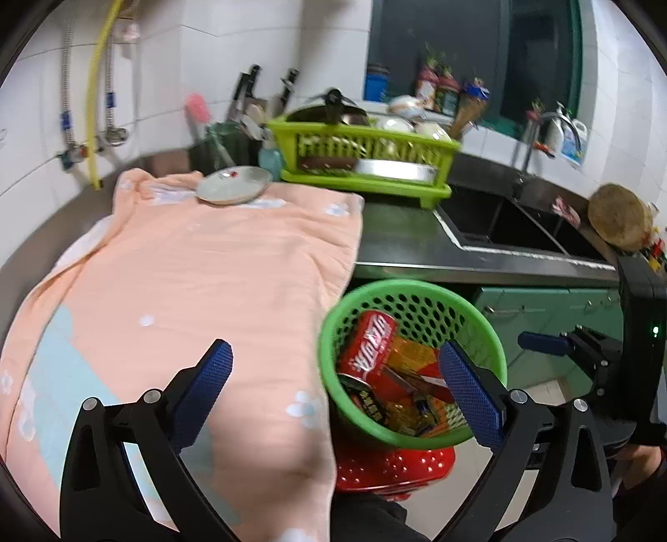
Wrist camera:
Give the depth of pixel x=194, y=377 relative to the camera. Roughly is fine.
roughly 8 cm
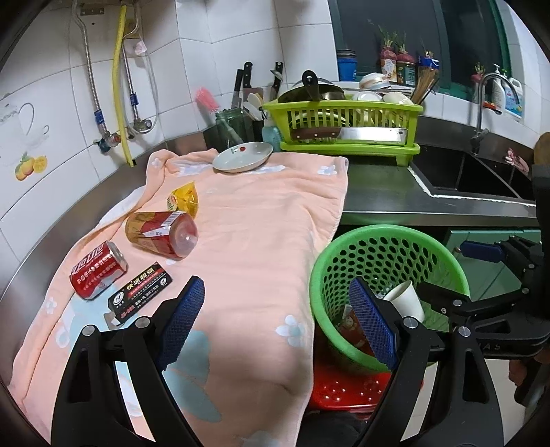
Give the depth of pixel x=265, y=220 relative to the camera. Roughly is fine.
roughly 37 cm
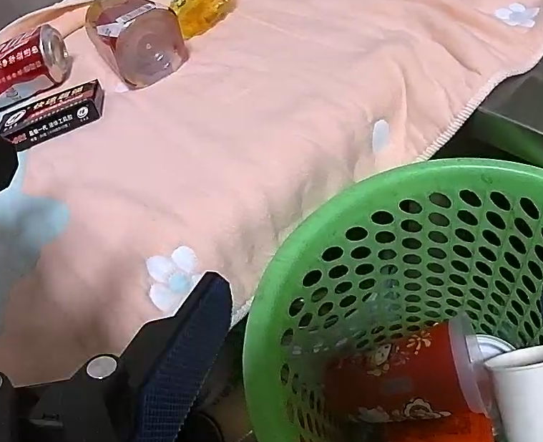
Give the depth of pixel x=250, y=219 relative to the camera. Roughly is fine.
roughly 26 cm
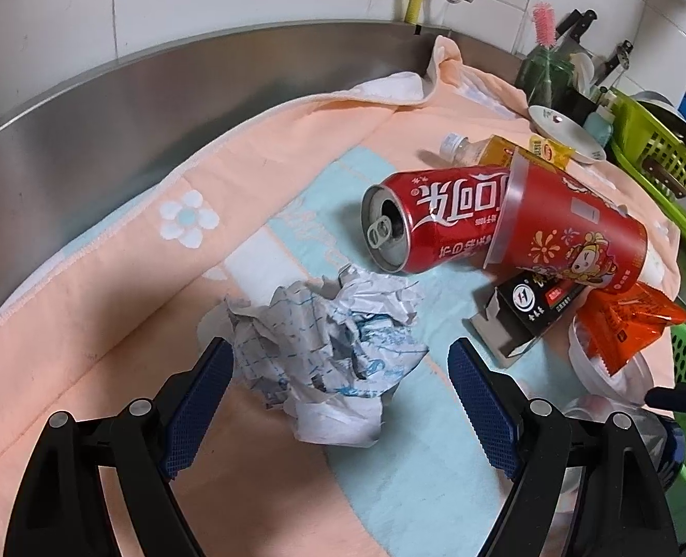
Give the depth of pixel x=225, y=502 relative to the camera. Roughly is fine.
roughly 11 cm
